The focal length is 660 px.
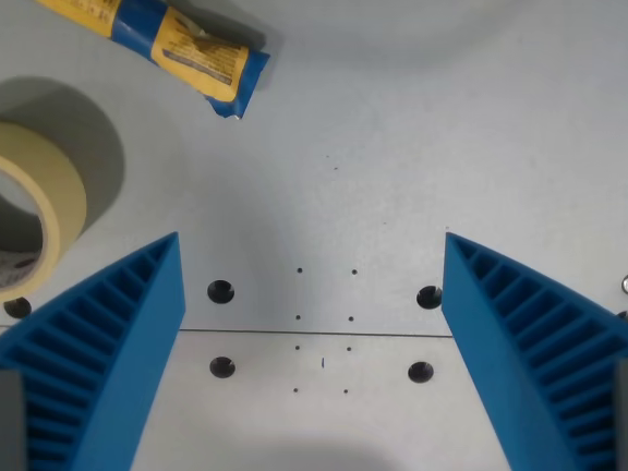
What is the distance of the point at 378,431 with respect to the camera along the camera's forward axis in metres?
0.49

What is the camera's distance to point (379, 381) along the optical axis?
0.47 meters

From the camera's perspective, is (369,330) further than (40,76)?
Yes

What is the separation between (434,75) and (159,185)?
17.8 cm

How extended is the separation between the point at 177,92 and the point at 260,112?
49 millimetres

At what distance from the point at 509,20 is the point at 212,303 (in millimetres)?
253

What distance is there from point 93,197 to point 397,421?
264 millimetres

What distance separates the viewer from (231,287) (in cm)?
43.7

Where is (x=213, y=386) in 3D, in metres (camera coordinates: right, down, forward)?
(-0.072, 0.108, 0.471)

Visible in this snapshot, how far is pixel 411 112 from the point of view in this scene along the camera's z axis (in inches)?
15.33

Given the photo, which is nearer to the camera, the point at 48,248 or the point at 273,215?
the point at 48,248

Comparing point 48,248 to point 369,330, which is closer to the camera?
point 48,248

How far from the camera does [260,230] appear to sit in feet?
1.38

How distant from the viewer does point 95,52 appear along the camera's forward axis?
1.230ft

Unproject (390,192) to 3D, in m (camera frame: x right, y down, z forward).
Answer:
(0.048, -0.027, 0.410)

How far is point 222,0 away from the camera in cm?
36.4

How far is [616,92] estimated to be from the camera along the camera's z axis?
1.263ft

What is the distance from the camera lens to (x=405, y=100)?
38.7cm

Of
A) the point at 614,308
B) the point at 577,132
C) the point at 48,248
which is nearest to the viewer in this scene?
the point at 48,248

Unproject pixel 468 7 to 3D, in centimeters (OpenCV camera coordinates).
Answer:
(8.5, -12.5, 36.5)

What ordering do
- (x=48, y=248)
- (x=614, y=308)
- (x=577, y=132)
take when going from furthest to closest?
(x=614, y=308) → (x=577, y=132) → (x=48, y=248)

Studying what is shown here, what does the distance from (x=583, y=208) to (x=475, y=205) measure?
0.222 ft
